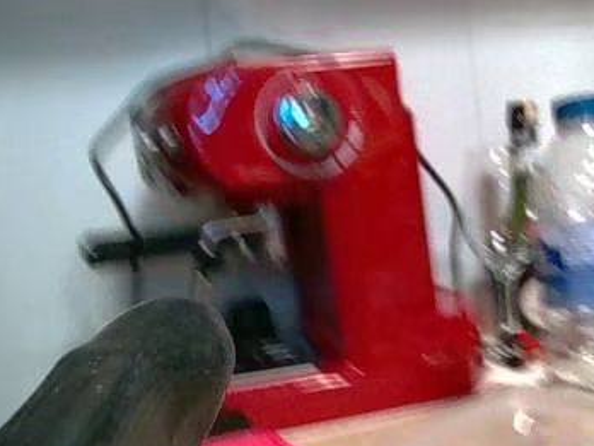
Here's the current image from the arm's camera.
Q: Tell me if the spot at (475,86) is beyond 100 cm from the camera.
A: nope
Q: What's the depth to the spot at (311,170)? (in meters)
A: 0.523 m
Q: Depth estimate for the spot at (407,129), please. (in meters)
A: 0.537 m
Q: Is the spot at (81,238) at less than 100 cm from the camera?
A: yep
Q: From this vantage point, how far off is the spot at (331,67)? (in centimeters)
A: 52.2 cm
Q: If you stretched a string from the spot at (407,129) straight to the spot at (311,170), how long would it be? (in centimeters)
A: 8.2 cm
